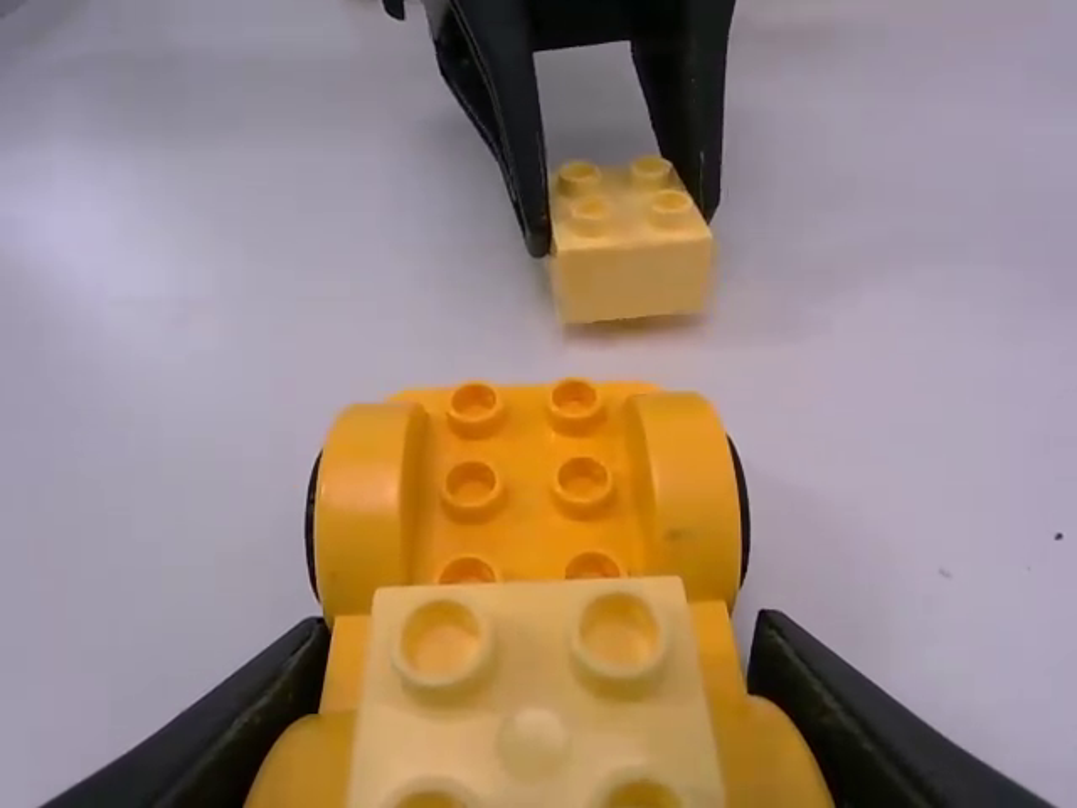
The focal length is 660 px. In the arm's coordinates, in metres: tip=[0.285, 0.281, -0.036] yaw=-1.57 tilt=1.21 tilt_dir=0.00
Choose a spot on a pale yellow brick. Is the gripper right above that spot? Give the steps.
Pale yellow brick: pixel (534, 697)
Spot straight below the gripper: (545, 653)
Gap right in the image ≈ -0.001 m
Gap up in the image ≈ -0.017 m
Image right, in the arm's axes = (cos(yaw), sin(yaw)) = (cos(-1.57), sin(-1.57)) = (0.001, -1.000)
Image up, in the arm's axes = (-sin(yaw), cos(yaw)) = (1.000, 0.001)
Move = gap right × image right + gap up × image up = -0.001 × (0.001, -1.000) + (-0.017) × (1.000, 0.001) = (-0.017, 0.001) m
Target = tip + move = (0.285, 0.281) + (-0.017, 0.001) = (0.268, 0.282) m
Length of the move = √((-0.017)² + 0.001²) = 0.017 m
Lined up (within 0.02 m)? 0.017 < 0.02, so yes
